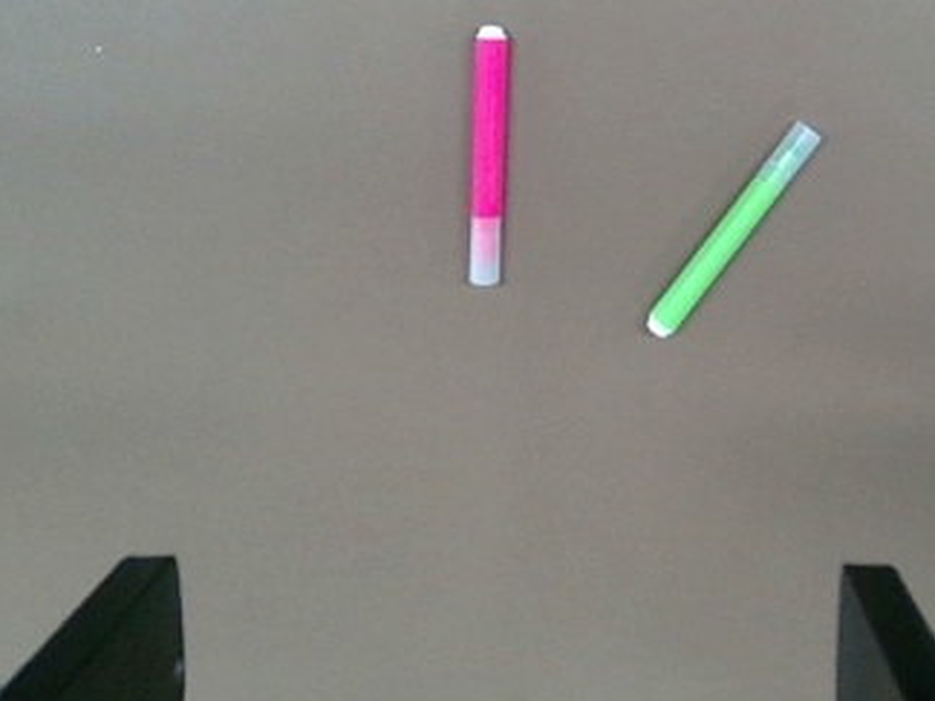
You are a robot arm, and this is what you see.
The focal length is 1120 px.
how far left-right is the green pen near 792,154 relative to the hand -> 0.115m to the right
What's the range from the camera to the green pen near 792,154? -> around 0.574m
